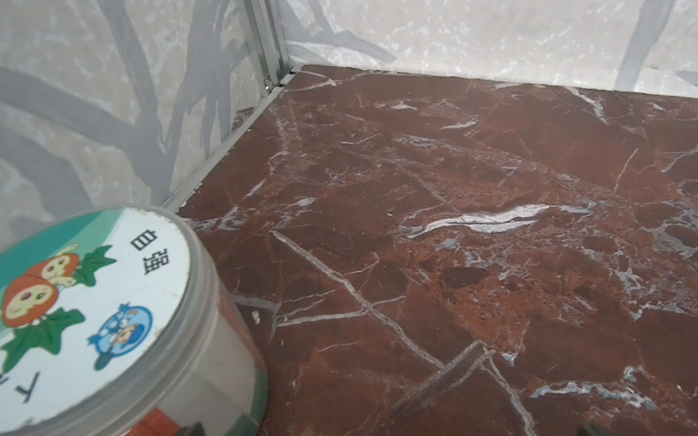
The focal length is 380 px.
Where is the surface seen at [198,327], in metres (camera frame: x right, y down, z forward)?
(-0.048, 0.033, 0.128)

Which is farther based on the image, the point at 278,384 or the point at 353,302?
the point at 353,302

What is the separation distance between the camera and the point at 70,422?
0.104 meters

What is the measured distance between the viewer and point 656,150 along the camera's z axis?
0.273 m

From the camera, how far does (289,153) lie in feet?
1.058

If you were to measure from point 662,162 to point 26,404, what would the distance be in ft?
1.198

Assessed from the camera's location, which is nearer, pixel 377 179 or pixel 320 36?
pixel 377 179

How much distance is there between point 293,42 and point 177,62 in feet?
0.486

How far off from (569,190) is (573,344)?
0.116 m

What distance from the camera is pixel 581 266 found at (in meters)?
0.212

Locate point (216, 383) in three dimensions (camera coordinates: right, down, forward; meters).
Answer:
(-0.047, 0.056, 0.142)

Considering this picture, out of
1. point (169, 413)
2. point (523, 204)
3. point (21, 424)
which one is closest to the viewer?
point (21, 424)

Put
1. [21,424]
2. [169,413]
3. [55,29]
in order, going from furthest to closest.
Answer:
[55,29] > [169,413] > [21,424]

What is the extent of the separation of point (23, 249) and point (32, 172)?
16.7 cm

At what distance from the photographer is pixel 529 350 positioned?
0.182 m

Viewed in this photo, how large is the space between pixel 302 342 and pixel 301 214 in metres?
0.093

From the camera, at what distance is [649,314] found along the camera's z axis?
0.610 ft

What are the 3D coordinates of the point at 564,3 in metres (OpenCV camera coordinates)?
(0.205, -0.189, 0.344)

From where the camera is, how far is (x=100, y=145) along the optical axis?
0.318m

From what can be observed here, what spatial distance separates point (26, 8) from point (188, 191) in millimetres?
135

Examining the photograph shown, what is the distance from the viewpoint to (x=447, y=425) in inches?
6.51

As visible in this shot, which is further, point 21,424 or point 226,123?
point 226,123

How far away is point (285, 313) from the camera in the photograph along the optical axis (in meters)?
0.217
